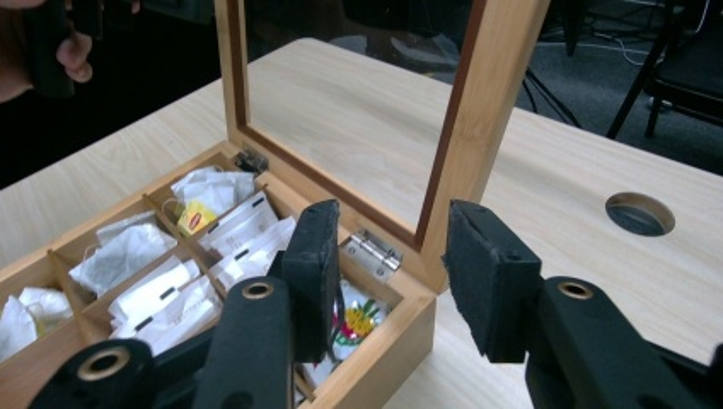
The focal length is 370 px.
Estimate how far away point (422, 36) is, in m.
0.167
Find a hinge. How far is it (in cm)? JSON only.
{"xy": [365, 247], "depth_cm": 22.8}
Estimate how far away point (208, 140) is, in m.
0.456
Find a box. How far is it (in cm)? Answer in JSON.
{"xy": [297, 181], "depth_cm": 26.5}
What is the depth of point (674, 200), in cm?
31.6
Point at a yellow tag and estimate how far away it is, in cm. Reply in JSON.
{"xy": [196, 217], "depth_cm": 27.9}
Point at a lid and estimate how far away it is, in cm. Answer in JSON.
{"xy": [372, 94], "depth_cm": 20.2}
